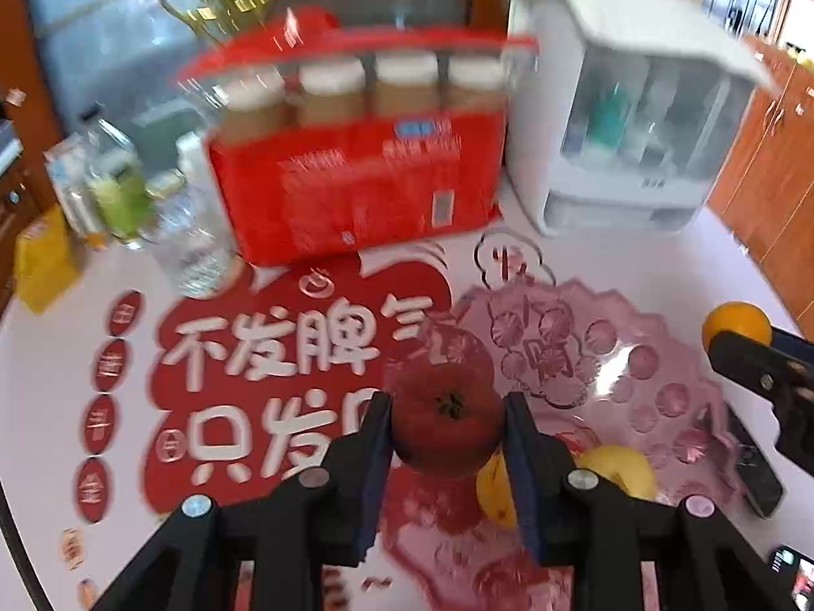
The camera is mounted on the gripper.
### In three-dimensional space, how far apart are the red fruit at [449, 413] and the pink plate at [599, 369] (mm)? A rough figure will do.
254

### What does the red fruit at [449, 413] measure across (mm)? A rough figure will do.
31

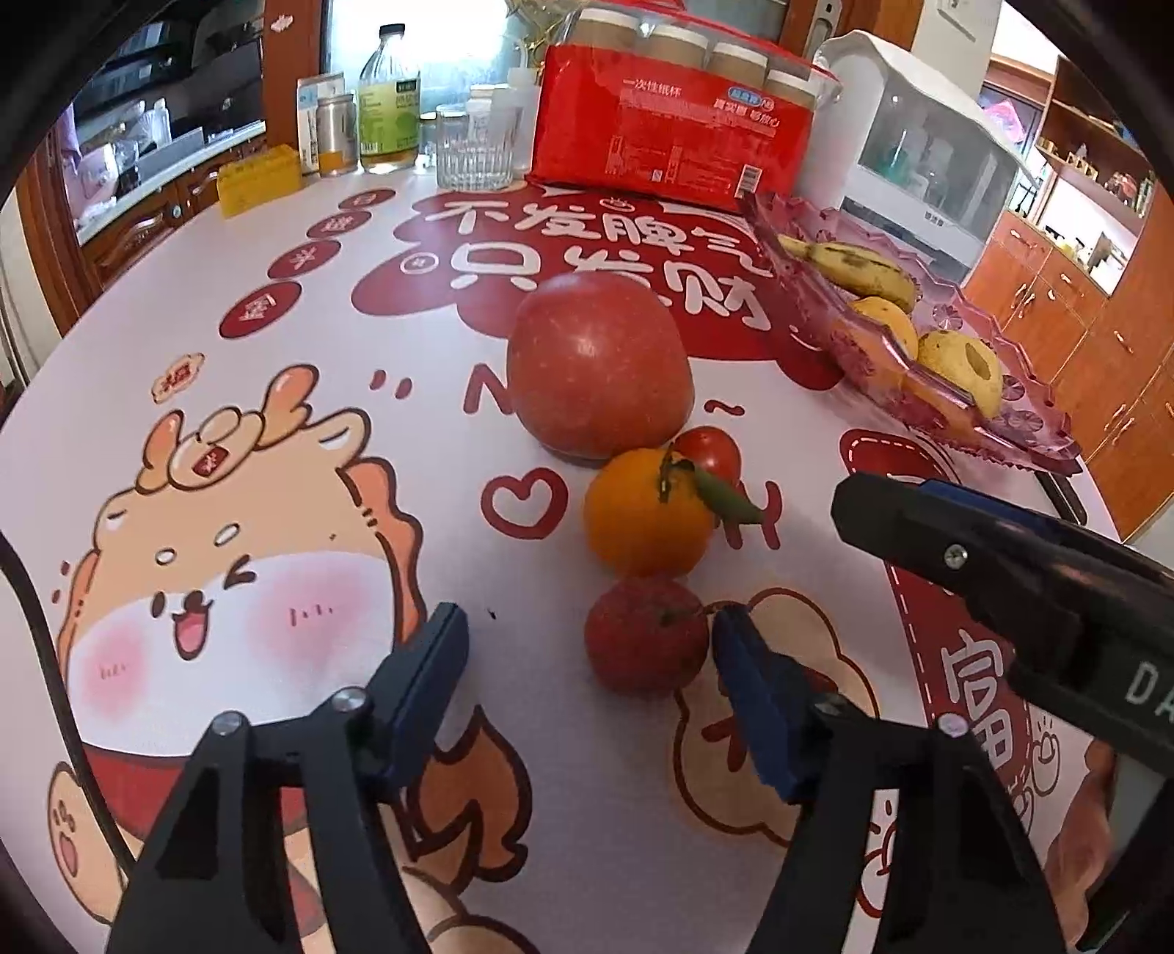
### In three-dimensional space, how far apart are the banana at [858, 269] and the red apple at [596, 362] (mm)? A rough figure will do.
193

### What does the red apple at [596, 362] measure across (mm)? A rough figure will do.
55

